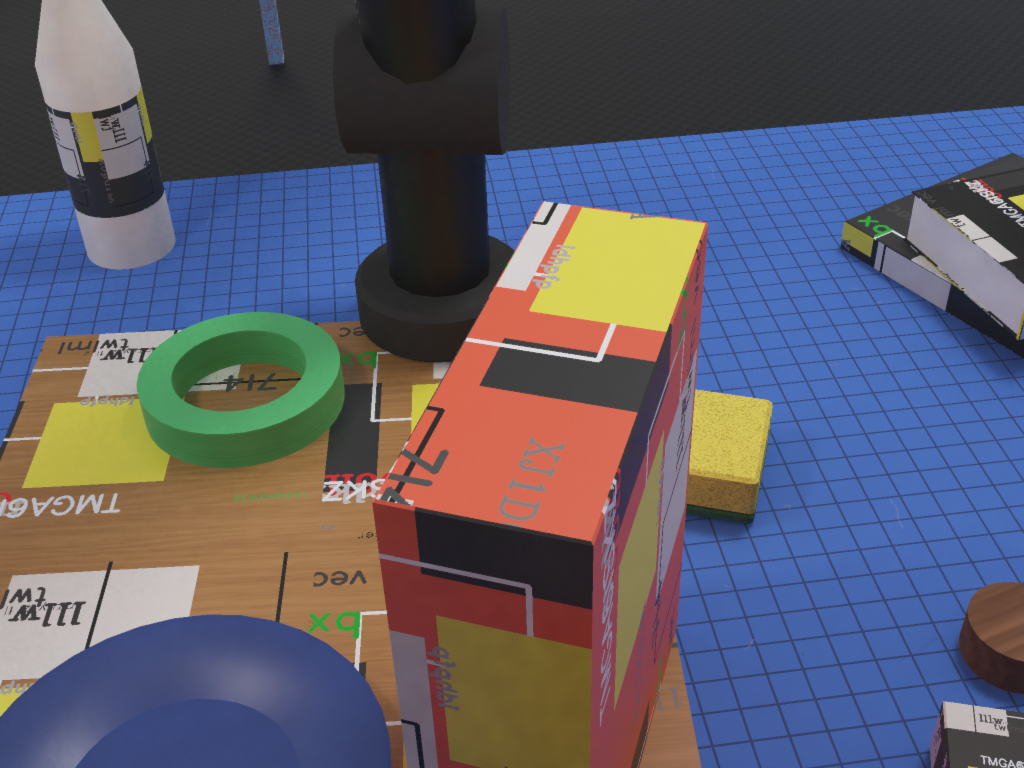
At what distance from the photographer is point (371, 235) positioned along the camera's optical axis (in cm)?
87.6

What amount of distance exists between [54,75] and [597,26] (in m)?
2.90

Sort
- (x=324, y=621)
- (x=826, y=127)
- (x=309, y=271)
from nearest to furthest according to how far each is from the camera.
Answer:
(x=324, y=621) → (x=309, y=271) → (x=826, y=127)

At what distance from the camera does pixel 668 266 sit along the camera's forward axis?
430 mm

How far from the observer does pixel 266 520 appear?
65.1cm

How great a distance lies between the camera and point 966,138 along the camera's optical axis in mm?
964

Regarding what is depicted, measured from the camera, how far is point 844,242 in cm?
84.0

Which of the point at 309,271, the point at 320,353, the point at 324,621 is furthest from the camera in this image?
the point at 309,271

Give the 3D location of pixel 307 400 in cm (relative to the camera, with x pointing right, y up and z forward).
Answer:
(-11.2, -0.9, 69.0)

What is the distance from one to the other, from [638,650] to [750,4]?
3.41 metres

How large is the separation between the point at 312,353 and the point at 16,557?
19.3 cm

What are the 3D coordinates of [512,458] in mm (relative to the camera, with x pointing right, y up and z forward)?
(0, -21, 354)

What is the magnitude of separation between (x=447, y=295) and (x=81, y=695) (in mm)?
311

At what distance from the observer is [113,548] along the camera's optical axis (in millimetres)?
638

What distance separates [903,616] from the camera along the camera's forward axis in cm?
59.1

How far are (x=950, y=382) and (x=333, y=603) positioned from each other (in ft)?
1.24

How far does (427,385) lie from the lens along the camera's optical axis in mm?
737

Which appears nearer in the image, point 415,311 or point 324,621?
point 324,621

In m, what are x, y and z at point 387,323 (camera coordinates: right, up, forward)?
(-0.073, 0.036, 0.743)

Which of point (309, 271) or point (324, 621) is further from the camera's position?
point (309, 271)

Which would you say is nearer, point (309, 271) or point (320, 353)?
point (320, 353)

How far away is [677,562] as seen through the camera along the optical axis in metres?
0.54

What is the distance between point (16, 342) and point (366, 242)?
23.6cm
